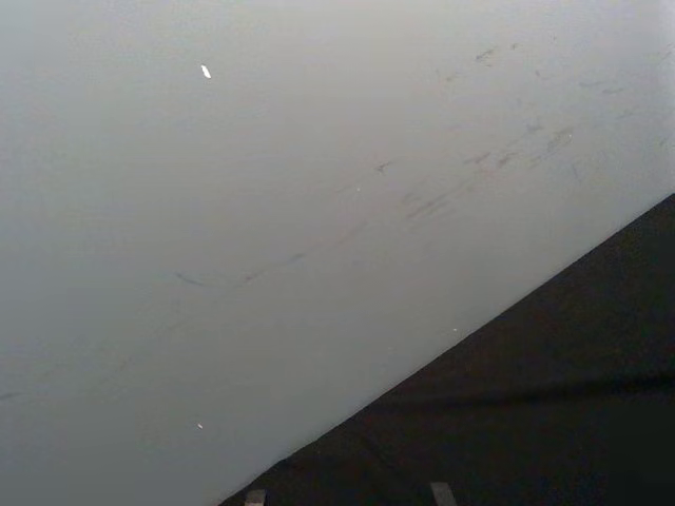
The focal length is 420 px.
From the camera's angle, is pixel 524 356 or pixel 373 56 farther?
pixel 373 56

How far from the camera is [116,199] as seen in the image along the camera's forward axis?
0.314 m

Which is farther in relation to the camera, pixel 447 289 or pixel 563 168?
pixel 563 168

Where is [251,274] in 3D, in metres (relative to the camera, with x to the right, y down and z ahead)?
(-0.075, 0.024, 0.356)

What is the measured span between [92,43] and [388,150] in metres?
0.248

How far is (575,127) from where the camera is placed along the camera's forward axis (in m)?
0.461

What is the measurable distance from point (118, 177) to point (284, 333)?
18.5cm

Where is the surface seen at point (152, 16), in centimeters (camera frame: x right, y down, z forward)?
(-14.0, -17.3, 30.9)

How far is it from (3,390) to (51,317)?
61 millimetres

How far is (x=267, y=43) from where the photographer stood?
0.339m

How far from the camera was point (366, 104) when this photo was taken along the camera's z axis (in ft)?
1.228

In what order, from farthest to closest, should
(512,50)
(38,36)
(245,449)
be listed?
1. (512,50)
2. (245,449)
3. (38,36)

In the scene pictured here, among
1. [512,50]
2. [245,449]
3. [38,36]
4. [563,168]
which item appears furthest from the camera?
[563,168]

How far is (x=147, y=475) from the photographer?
34.4 cm

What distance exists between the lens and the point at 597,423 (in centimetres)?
27.0

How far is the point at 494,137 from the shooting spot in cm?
42.5

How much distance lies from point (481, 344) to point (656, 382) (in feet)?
0.409

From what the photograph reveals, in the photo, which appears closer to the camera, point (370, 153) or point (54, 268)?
point (54, 268)

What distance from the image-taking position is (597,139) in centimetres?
47.5

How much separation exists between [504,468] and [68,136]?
1.245 feet

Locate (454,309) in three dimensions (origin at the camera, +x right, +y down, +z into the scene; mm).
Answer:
(119, 65, 430)

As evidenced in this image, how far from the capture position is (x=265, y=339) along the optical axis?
1.201 ft

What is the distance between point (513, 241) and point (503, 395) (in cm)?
19.0
